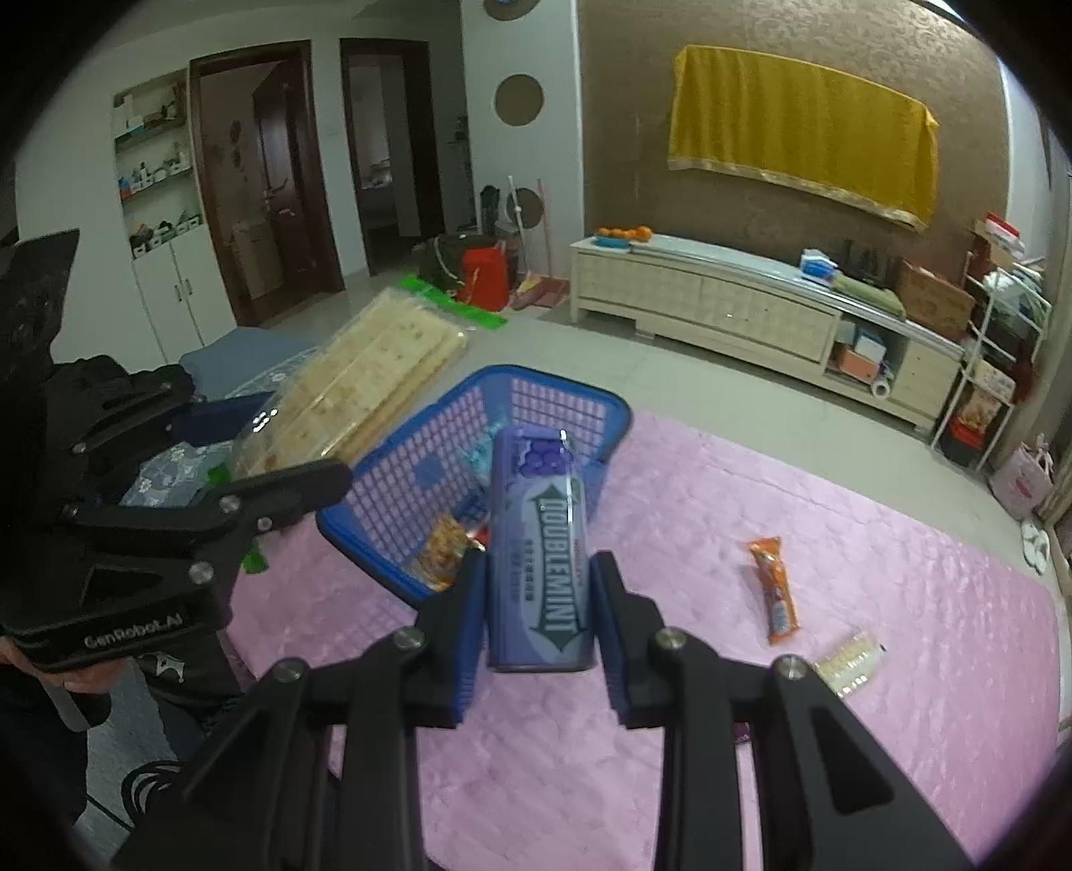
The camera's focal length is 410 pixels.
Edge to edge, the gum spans 2.8 cm.
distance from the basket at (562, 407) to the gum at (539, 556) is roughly 32.7 cm
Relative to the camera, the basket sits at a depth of 42.8 cm.
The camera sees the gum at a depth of 11.2 cm.
